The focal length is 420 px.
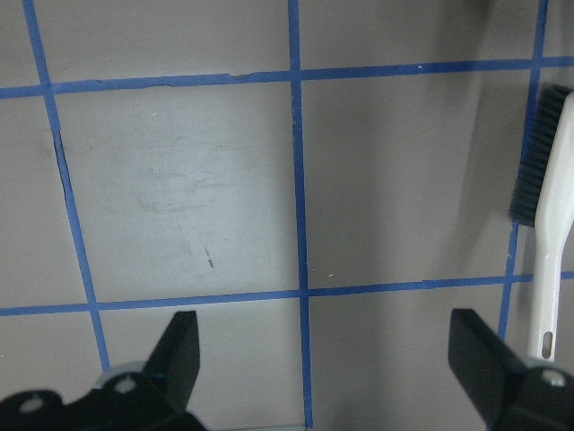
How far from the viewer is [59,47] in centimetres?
39.0

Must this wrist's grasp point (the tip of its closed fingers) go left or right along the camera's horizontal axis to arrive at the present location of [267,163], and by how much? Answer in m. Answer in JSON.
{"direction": "left", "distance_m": 0.039}

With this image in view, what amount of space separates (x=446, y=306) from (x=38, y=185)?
46.9cm

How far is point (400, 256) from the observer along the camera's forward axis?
0.474m

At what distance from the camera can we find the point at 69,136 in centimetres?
41.5

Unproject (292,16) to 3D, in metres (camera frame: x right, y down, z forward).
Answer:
(-0.001, -0.185, 0.392)

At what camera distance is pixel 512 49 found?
0.411m

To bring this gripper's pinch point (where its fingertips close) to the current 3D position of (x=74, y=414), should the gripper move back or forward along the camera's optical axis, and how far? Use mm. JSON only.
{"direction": "back", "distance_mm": 63}

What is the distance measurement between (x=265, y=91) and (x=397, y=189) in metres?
0.172

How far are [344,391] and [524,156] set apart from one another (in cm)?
34.6

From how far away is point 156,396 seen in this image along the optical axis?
3.74 inches

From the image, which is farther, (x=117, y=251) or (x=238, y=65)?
(x=117, y=251)

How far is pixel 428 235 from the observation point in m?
0.468

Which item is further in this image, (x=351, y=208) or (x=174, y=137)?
(x=351, y=208)

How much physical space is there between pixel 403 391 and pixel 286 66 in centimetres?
41.4

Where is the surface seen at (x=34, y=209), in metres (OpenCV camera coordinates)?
(-0.271, -0.005, 0.437)

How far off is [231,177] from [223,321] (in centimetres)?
17.2

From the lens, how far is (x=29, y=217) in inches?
17.28

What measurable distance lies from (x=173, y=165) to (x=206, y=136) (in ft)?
0.152

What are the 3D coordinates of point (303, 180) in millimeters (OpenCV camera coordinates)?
(10, -35, 441)

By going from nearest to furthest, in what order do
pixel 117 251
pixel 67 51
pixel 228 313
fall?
pixel 67 51 < pixel 117 251 < pixel 228 313

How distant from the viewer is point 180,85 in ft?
1.332

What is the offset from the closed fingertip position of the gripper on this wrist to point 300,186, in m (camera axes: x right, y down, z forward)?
(-0.005, -0.068, 0.284)

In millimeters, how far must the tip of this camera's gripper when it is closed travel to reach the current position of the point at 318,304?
335

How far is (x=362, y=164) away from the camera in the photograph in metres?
0.439

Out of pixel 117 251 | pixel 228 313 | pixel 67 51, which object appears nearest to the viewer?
pixel 67 51
